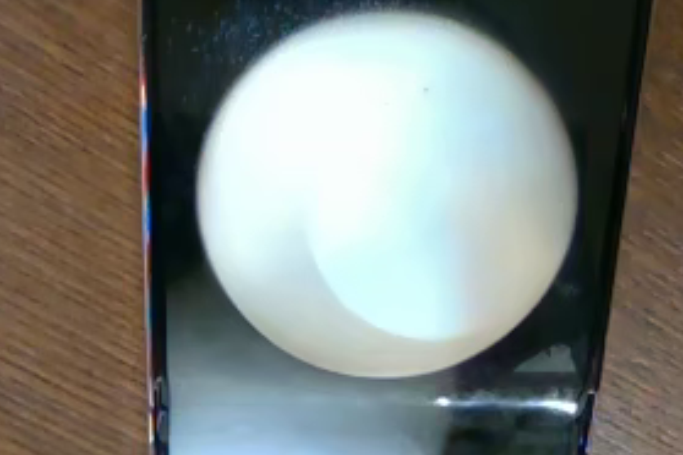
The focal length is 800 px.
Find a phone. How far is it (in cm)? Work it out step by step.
Pixel: (375, 368)
Edge pixels: (146, 244), (616, 254)
Size in the image = √((616 − 146)² + (254 − 244)²) = 470 px
Physical size ≈ 7.3 cm
Depth = focal length × physical size / size in the image = 800 × 7.3 / 470 = 12.4 cm
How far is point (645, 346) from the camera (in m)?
0.14
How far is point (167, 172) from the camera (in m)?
0.12
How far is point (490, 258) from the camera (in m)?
0.12
